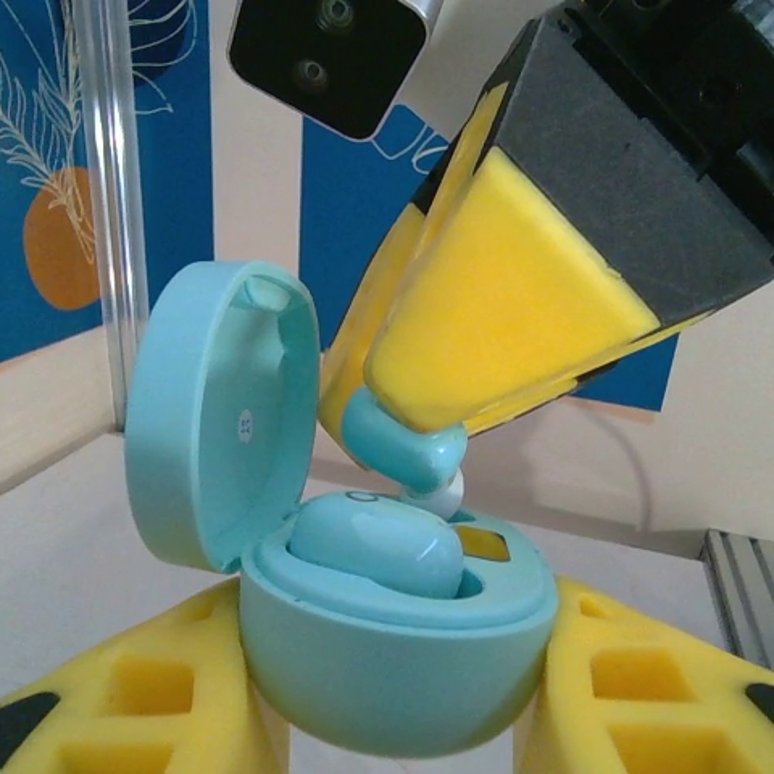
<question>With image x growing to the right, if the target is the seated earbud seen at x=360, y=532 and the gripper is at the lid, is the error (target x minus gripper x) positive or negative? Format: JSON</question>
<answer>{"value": "positive"}</answer>
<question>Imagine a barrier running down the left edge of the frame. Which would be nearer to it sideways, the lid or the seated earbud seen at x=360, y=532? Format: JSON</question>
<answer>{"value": "the lid"}</answer>
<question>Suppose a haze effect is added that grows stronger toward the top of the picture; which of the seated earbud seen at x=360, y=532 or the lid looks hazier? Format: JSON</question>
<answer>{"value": "the lid"}</answer>
